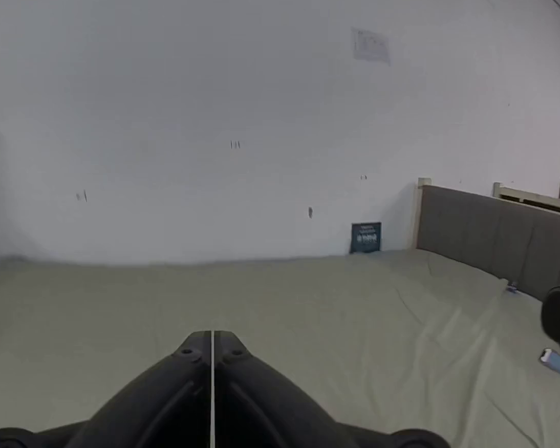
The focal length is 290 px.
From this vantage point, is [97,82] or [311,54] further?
[311,54]

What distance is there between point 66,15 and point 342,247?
167.6 cm

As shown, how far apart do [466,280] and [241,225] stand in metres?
0.918

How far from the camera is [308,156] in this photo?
1.247 meters

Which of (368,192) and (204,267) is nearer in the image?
(204,267)

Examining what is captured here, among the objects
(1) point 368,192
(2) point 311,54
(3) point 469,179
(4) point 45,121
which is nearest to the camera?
(4) point 45,121

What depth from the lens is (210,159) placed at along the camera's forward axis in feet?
3.692

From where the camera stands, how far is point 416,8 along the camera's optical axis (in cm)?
129.7

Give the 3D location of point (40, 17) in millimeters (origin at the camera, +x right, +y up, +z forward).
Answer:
(-1021, 945, 758)

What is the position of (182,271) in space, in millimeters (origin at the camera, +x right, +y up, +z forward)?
(-394, -199, 1144)

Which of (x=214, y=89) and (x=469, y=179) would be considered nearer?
(x=214, y=89)

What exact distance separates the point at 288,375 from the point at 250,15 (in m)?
1.327

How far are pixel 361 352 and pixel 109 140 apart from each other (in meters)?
1.133

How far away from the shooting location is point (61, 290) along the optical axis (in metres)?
0.854

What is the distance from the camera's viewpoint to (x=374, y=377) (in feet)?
1.807

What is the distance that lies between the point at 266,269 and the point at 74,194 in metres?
0.861

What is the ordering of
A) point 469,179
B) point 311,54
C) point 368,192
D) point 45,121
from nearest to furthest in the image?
point 45,121 → point 311,54 → point 368,192 → point 469,179

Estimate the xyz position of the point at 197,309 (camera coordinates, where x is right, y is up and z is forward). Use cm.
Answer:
(-24.1, -26.2, 83.2)

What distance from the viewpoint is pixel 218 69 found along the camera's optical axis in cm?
106.8

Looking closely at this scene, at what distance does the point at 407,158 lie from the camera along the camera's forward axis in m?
1.408

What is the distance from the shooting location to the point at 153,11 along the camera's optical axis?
93.2 cm

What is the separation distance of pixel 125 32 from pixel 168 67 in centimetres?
26.1

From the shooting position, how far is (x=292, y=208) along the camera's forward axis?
126.5 centimetres
